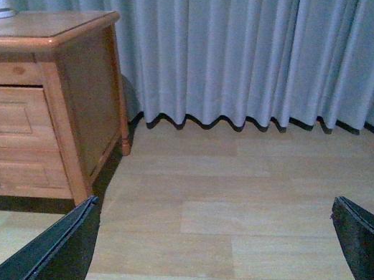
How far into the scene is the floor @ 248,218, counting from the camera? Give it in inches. That's 32.4 in.
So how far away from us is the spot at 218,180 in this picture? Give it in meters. Close to 0.968 m.
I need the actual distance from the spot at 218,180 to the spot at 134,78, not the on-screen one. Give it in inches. Roughly 21.4 in in a straight line.
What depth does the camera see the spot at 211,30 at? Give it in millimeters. Depth: 990 mm.
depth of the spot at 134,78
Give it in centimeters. Close to 117.2 cm.
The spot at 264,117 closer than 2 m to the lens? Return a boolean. True
